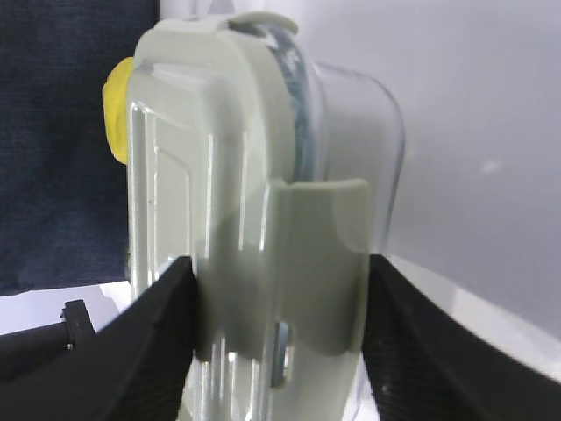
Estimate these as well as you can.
### Please compute the straight-line distance between the lemon near (117, 110) and the lunch box near (245, 175).
A: 37.2 centimetres
B: 18.5 centimetres
B

### i need the depth for the lunch box near (245, 175)
A: 9.4 centimetres
B: 18.7 centimetres
A

### From this vantage point, how far off is the lemon near (117, 110)?
A: 52.9 centimetres
B: 11.9 centimetres
C: 25.1 centimetres
D: 5.7 centimetres
C

### Check which of the spot at (505, 66) and the spot at (35, 275) is farther from the camera.
A: the spot at (505, 66)
B: the spot at (35, 275)
B

### I'd like the distance from the camera to the spot at (40, 197).
A: 27.8 centimetres
B: 17.0 centimetres
C: 10.4 centimetres
D: 6.3 centimetres
A

### Can you tell how far the spot at (343, 39) is from the camera?
A: 14.7 centimetres
B: 8.3 centimetres
A

